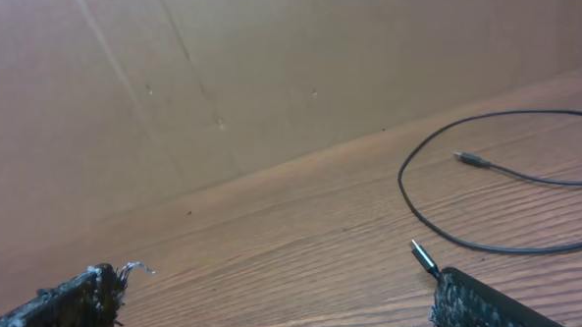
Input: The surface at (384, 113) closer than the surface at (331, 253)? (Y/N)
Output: N
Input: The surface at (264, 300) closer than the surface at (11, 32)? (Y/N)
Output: Y
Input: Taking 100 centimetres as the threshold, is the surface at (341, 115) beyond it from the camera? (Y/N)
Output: N
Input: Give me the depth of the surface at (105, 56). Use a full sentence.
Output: The surface at (105, 56) has a depth from the camera of 57.3 centimetres.
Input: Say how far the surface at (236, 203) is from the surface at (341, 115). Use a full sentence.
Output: The surface at (236, 203) and the surface at (341, 115) are 25.7 centimetres apart.
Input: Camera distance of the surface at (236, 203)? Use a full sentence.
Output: The image puts the surface at (236, 203) at a depth of 56.4 centimetres.
